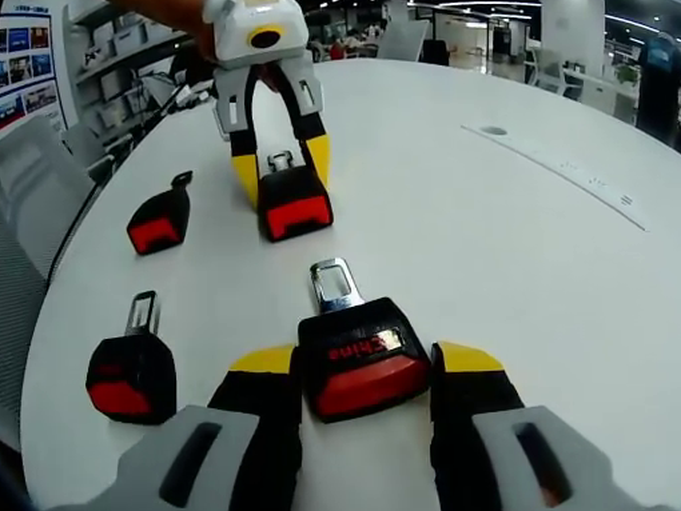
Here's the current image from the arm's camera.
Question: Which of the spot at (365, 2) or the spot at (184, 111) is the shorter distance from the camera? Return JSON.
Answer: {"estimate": "spot at (184, 111)"}

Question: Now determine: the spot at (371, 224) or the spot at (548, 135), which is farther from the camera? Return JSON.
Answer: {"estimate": "spot at (548, 135)"}

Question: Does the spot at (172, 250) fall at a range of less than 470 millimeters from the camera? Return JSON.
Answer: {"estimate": true}

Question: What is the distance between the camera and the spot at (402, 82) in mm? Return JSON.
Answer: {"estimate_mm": 673}

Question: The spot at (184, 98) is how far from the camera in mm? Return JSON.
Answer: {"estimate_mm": 786}

